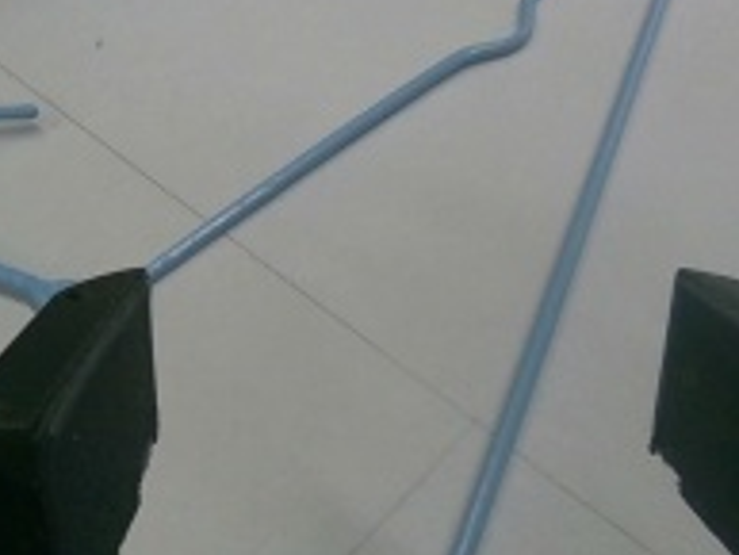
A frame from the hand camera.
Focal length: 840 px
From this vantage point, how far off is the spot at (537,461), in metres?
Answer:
Approximately 0.179 m
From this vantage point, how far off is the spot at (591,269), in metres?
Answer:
Approximately 0.209 m
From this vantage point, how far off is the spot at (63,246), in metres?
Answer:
Approximately 0.220 m
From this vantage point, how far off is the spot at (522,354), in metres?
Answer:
Approximately 0.195 m
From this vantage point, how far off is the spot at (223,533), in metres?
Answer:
Approximately 0.172 m
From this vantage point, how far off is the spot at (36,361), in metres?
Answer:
Approximately 0.077 m
